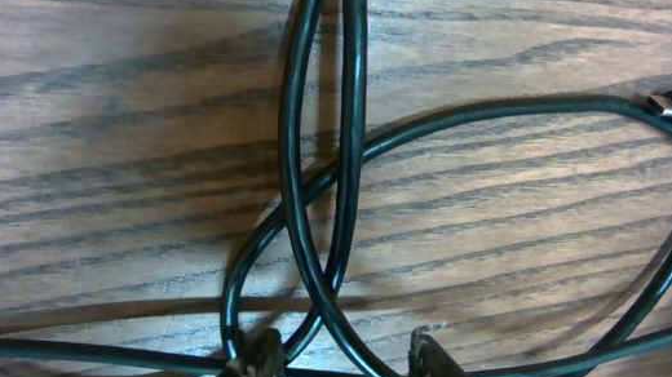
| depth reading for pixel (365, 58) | 3.9 inches |
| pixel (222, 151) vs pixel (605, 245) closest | pixel (222, 151) |
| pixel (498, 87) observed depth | 4.3 inches |
